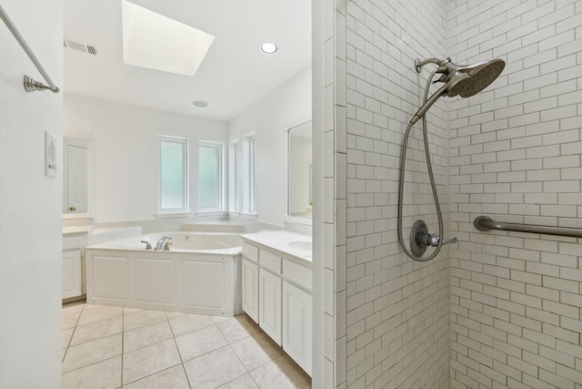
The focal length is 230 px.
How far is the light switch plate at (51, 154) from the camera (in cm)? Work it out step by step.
Endpoints: (50, 134), (50, 177)
True size ≈ 19.0 cm
Size in pixels = 177 - 134 = 43 px
Distance from the camera = focal length * true size / size in pixels = 230 * 19.0 / 43 = 101.6 cm
